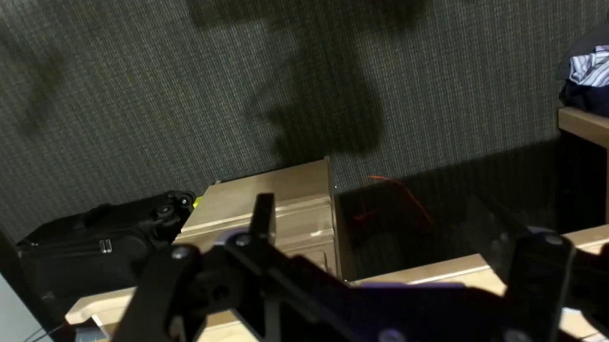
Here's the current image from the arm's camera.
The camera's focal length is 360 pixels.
From where the picture was taken, the black bag at <91, 244> is about 41.7 inches away.
Pixel <384, 17> and pixel <216, 143> differ in depth, and the closer of them is pixel <384, 17>.
Ranking pixel <290, 40> and pixel <551, 245> by depth, the farther comes out as pixel <290, 40>.
The z-distance from the camera to pixel <44, 177> is 47.8 inches.
